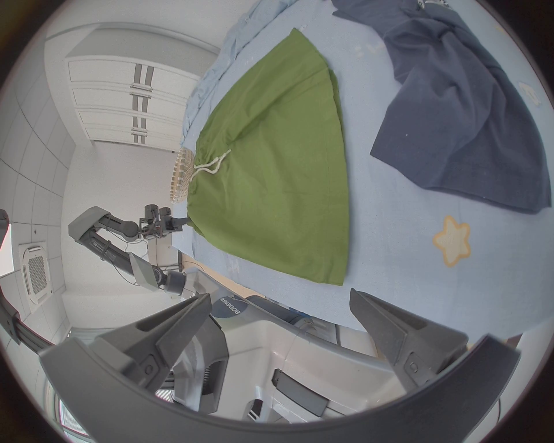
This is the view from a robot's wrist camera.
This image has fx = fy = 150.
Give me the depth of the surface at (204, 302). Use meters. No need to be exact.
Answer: 0.08
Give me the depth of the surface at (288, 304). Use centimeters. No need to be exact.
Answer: 19
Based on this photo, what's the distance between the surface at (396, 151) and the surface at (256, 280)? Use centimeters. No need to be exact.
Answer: 25
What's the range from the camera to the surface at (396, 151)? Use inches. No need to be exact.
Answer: 3
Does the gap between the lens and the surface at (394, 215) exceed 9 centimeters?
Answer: yes
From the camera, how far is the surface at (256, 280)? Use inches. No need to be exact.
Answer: 10
